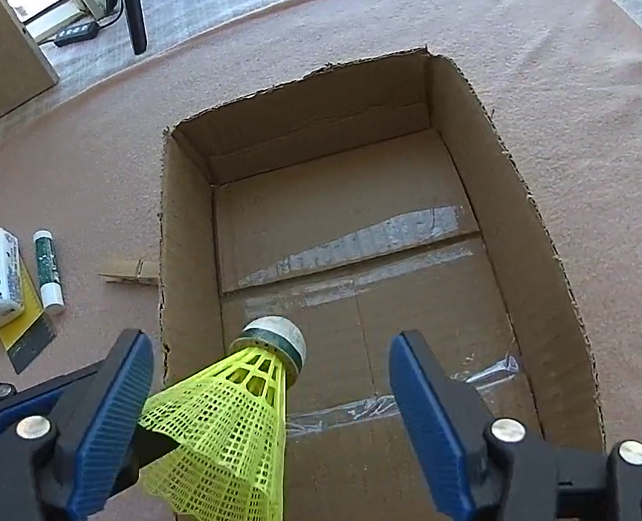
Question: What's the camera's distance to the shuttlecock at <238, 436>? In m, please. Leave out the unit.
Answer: 0.124

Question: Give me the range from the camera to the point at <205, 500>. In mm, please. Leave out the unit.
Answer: 137

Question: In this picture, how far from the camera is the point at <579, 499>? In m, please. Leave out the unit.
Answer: 0.066

